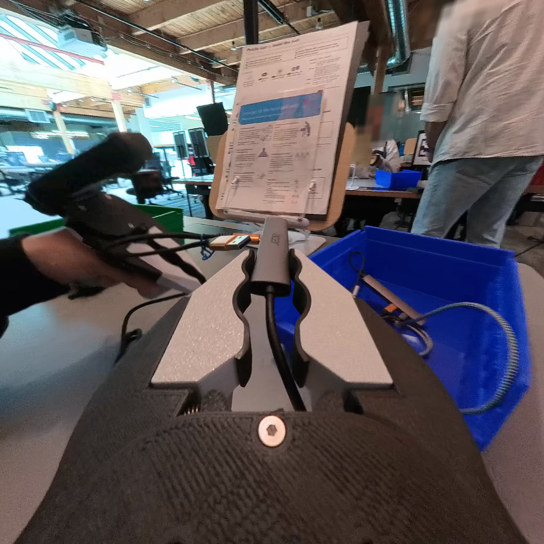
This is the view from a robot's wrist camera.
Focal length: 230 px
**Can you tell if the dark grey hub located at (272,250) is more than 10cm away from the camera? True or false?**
true

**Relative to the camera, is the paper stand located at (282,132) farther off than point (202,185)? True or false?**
false

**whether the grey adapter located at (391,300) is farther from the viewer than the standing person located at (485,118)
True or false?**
false

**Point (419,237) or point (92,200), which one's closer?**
point (92,200)

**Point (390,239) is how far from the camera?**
about 42.0cm

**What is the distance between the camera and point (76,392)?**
about 25.2cm

